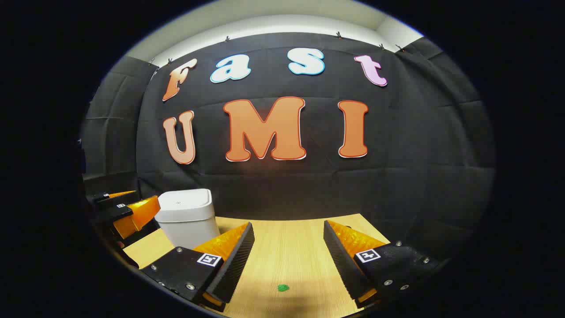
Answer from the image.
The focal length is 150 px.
Is the bin at (x=187, y=216) nearer to the camera than the point at (x=265, y=179), or the other way round? bin at (x=187, y=216)
How long would a straight line from the point at (x=246, y=188) to the bin at (x=187, y=216) be? Answer in inches. 14.1
Distance from the point at (x=284, y=91) to the point at (x=199, y=69)? Answer in inches. 21.1
Need the farther of the point at (x=199, y=69) and the point at (x=160, y=163) from the camera. point at (x=160, y=163)
